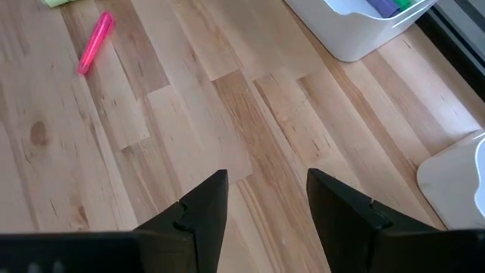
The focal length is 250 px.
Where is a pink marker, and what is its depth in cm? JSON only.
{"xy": [104, 23], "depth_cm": 30.2}
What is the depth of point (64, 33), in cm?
30.5
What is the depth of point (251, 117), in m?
0.28
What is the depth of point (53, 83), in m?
0.28
